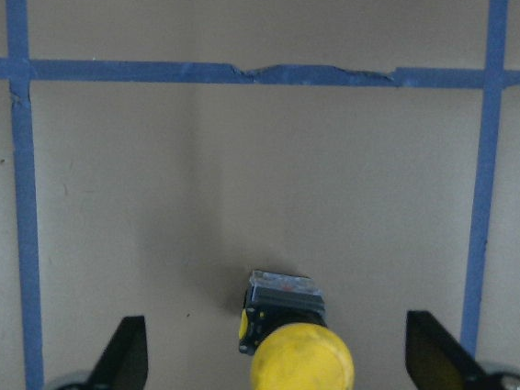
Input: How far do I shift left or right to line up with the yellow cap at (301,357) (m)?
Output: 0.011 meters to the right.
